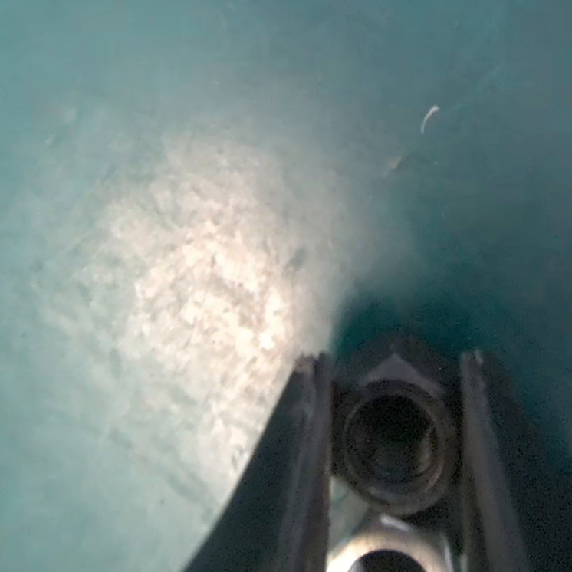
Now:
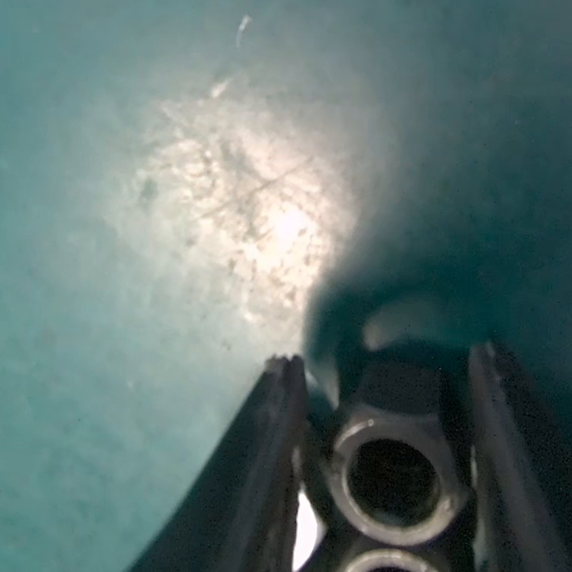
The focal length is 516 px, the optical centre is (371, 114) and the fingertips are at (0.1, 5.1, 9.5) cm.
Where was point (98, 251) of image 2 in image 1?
[228, 315]
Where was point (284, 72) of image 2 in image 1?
[459, 168]
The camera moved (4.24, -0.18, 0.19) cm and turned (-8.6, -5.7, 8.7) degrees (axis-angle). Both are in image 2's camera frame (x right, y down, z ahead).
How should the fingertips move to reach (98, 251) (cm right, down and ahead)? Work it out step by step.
Same point in image 1: (228, 315)
Lens distortion: small
Without the rotation = (228, 315) rotated by (8.6, 5.7, -8.7) degrees = (311, 241)
Shift in x = 311 - 98 = 213 px
Pixels from centre = 311 - 371 = -60 px
Depth = (focal length * move right - pixels from centre * move ahead) / shift = (516 * 4.24 - (-60) * 0.19) / 213 = (2187.84 - (-11.4)) / 213 = 2199.24 / 213 = 10.3 cm
Right of the camera = (x - centre x) * depth / focal length = (98 - 371) * 10.3 / 516 = -5.4 cm
Down from the camera = (y - centre y) * depth / focal length = (251 - 114) * 10.3 / 516 = 2.7 cm
Offset = (right, down, depth) - fingertips = (-5.4, 2.7, 10.3) - (0.1, 5.1, 9.5) = (-5.5, -2.4, 0.8) cm
Between the fingers? no
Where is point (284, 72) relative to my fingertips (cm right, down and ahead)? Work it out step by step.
Same point in image 1: (459, 168)
Lens distortion: small
Without the rotation = (459, 168) rotated by (8.6, 5.7, -8.7) degrees = (514, 73)
Shift in x = 514 - 284 = 230 px
Pixels from centre = 514 - 371 = 143 px
Depth = (focal length * move right - pixels from centre * move ahead) / shift = (516 * 4.24 - 143 * 0.19) / 230 = (2187.84 - 27.17) / 230 = 2160.67 / 230 = 9.4 cm
Right of the camera = (x - centre x) * depth / focal length = (284 - 371) * 9.4 / 516 = -1.6 cm
Down from the camera = (y - centre y) * depth / focal length = (72 - 114) * 9.4 / 516 = -0.8 cm
Offset = (right, down, depth) - fingertips = (-1.6, -0.8, 9.4) - (0.1, 5.1, 9.5) = (-1.7, -5.9, -0.1) cm
Between the fingers? no
